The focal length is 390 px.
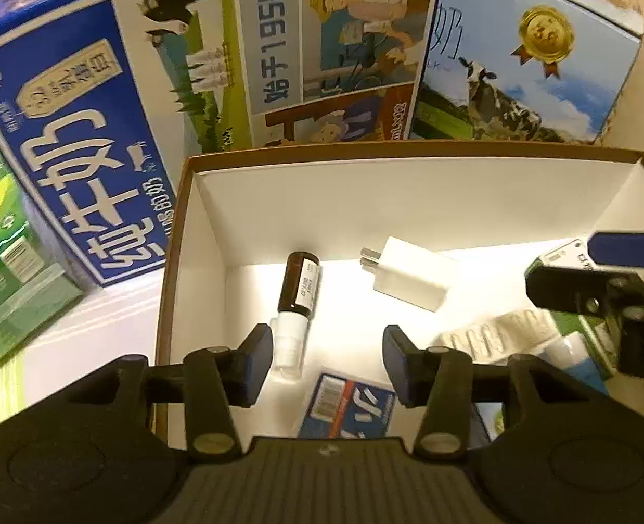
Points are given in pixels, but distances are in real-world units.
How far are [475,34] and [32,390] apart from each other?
0.47 meters

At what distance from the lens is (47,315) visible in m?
0.26

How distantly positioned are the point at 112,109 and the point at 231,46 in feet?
0.24

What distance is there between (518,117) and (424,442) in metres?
0.32

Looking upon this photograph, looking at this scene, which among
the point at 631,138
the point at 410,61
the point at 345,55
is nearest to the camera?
the point at 345,55

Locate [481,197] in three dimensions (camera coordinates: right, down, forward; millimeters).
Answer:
(113, -44, 255)

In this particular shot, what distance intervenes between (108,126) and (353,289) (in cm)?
20.3

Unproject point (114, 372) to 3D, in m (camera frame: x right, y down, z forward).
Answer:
(-0.052, 0.028, 0.086)

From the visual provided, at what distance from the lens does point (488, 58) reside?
274mm

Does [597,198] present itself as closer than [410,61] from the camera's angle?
No

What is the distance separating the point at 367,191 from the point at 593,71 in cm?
20.2

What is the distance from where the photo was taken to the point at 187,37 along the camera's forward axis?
16.2 centimetres

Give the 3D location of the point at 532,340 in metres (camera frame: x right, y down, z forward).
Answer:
(0.136, 0.052, 0.222)

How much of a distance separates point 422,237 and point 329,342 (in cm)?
10.5

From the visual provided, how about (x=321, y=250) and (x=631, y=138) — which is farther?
(x=631, y=138)

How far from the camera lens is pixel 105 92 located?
0.17 metres

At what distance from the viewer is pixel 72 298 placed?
270 millimetres

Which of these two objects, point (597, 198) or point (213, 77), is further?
point (597, 198)

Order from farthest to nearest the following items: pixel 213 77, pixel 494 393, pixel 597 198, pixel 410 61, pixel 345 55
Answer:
pixel 597 198, pixel 410 61, pixel 345 55, pixel 213 77, pixel 494 393

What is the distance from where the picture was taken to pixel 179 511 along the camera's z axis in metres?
0.04

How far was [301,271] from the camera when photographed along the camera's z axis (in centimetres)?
27.1

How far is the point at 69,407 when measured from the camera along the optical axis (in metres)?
0.06

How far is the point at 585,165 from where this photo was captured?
23.2 cm
